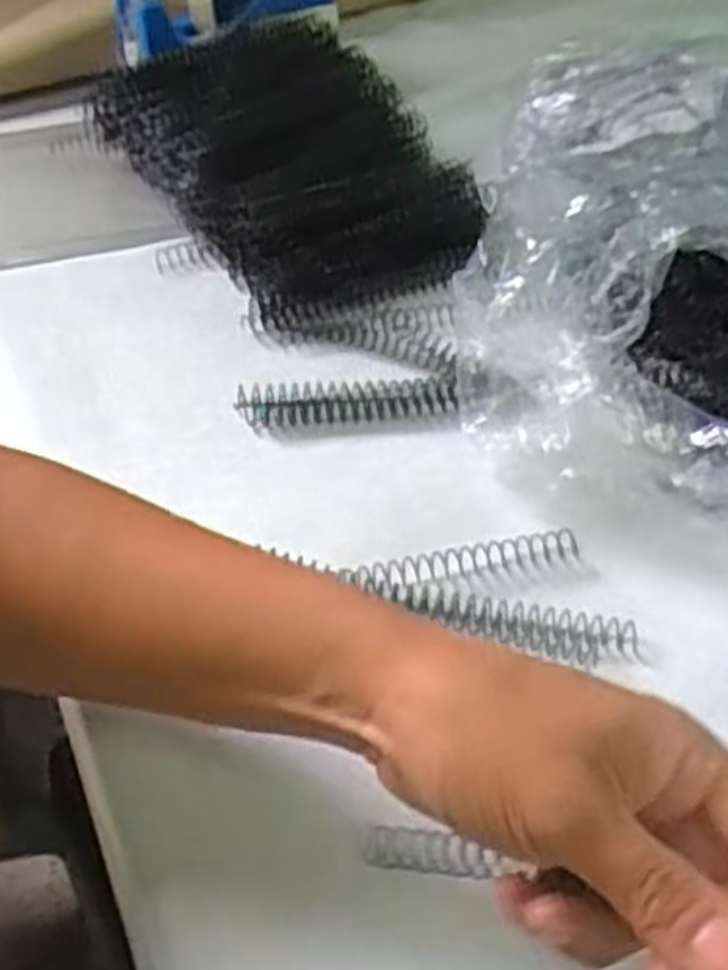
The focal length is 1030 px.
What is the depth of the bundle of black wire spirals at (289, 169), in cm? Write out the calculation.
Edge pixels: (185, 45), (422, 292)
Real size ≈ 20.9 cm
Apparent size = √((422 - 185)² + (292 - 45)²) = 342 px
Distance = focal length · real size / apparent size = 1030 · 20.9 / 342 = 62.9 cm
